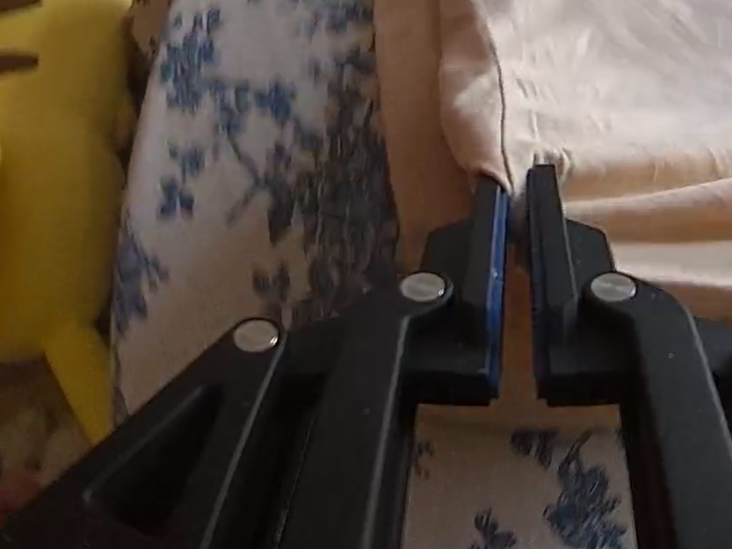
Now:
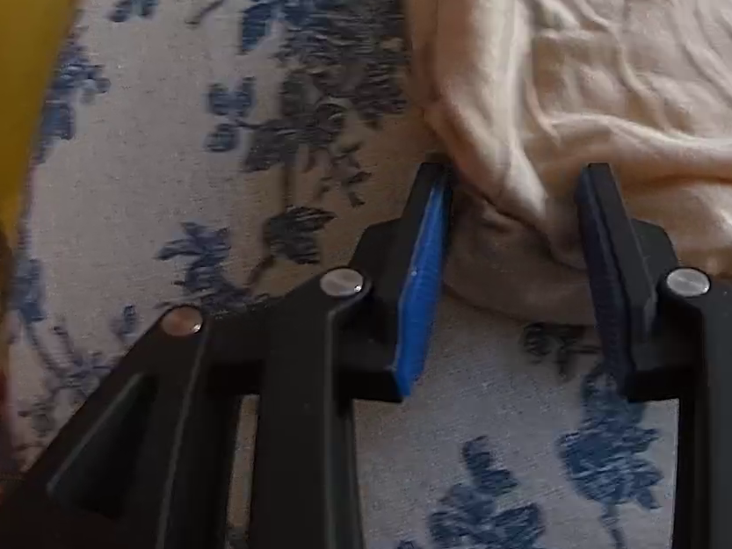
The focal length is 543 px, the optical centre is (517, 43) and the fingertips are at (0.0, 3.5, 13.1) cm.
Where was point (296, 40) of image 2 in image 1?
[314, 230]
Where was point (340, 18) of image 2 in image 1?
[346, 207]
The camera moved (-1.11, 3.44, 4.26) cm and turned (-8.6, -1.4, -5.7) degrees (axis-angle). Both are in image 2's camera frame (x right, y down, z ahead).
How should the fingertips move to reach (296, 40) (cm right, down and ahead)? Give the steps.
In image 1: (314, 230)
Lens distortion: too large to triangulate
Depth ≈ 14.8 cm
Right of the camera ≈ -6.4 cm
Down from the camera ≈ -0.1 cm
From the fingertips = (right, down, depth) - fingertips = (-6.4, -0.1, 14.8) - (0.0, 3.5, 13.1) = (-6.4, -3.6, 1.7) cm
Would the fingertips close on that exact spot? no
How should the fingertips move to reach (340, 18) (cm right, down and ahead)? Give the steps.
In image 1: (346, 207)
Lens distortion: too large to triangulate
Depth ≈ 15.7 cm
Right of the camera ≈ -5.3 cm
Down from the camera ≈ -0.8 cm
From the fingertips = (right, down, depth) - fingertips = (-5.3, -0.8, 15.7) - (0.0, 3.5, 13.1) = (-5.3, -4.3, 2.6) cm
Would the fingertips close on that exact spot? no
